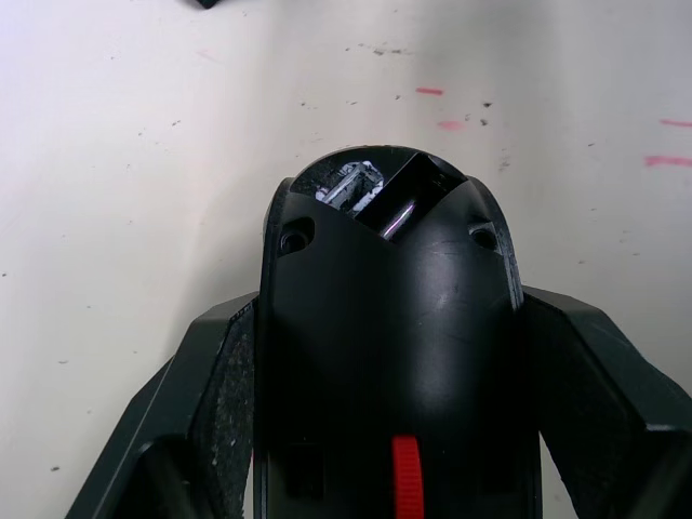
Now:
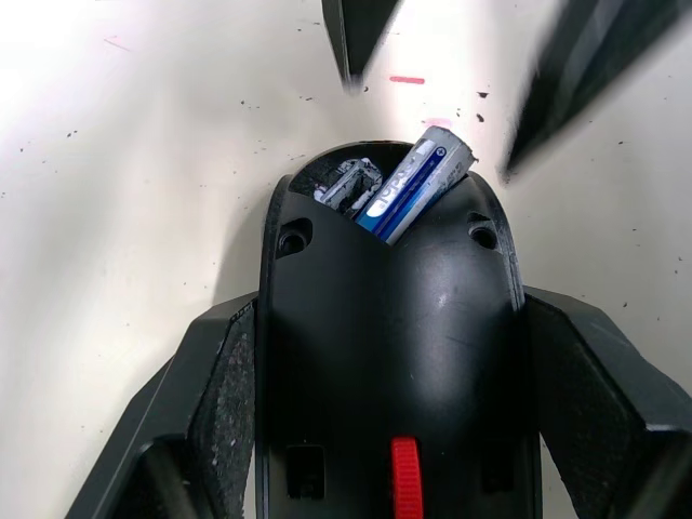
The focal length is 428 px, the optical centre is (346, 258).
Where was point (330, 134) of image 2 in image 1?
[366, 131]
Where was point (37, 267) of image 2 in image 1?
[149, 218]
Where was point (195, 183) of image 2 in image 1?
[264, 163]
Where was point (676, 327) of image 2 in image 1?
[620, 284]
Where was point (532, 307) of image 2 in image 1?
on the gripper
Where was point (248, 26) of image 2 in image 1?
[306, 45]
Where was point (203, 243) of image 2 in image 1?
hidden
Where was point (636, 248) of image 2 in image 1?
[596, 226]
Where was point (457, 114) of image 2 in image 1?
[466, 119]
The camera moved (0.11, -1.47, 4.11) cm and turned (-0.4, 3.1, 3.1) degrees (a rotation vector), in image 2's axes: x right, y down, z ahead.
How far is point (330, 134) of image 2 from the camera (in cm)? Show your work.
Match in image 1: (366, 131)
Lens distortion: small
With the camera's turn undone = (366, 131) rotated by (0.4, -3.1, -3.1) degrees = (336, 128)
Disparity in x = 336 - 330 = 6 px, too small to triangulate
Depth ≈ 13.3 cm
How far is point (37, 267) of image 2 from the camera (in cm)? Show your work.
Match in image 1: (149, 218)
Lens distortion: small
With the camera's turn undone = (149, 218) rotated by (0.4, -3.1, -3.1) degrees = (118, 226)
Disparity in x = 118 - 37 = 81 px
Pixels from centre = 118 - 346 = -228 px
Depth = (focal length · move right - pixels from centre · move ahead) / disparity = (428 · 0.11 - (-228) · 4.11) / 81 = (47.08 - (-937.08)) / 81 = 984.16 / 81 = 12.2 cm
